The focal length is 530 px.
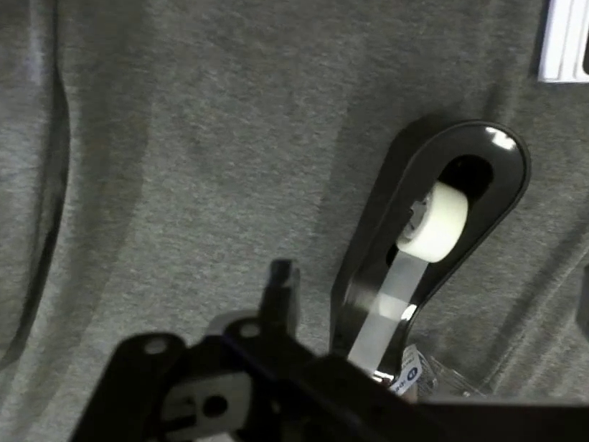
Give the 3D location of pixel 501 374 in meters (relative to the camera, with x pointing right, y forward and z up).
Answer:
(0.155, 0.381, -0.115)

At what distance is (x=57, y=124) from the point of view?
291mm

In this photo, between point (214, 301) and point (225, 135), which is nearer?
point (225, 135)

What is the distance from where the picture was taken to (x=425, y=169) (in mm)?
261

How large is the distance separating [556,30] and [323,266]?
0.652 feet

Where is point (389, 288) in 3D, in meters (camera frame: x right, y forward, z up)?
(0.053, 0.290, -0.038)

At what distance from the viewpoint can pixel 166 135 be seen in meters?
0.31

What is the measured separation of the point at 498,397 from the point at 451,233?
0.626 feet

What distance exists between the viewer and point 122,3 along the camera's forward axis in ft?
0.93

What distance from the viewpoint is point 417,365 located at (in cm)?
33.8

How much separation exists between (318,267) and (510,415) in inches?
10.14

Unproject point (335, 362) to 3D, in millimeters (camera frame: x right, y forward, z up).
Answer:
(8, 96, -26)

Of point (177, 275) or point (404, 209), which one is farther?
point (177, 275)

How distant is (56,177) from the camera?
30.3 cm

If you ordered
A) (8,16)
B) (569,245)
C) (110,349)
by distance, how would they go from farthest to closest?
(110,349) > (569,245) > (8,16)

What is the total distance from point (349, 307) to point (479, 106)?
0.14 metres

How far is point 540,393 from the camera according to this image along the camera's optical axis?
390 millimetres

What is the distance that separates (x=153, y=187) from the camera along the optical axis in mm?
325

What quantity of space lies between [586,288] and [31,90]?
26.9cm

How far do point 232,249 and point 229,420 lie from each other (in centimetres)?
22.7

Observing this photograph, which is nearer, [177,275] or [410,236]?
[410,236]

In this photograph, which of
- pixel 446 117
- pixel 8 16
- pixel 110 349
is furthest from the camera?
pixel 110 349

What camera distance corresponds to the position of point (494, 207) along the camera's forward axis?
0.878ft
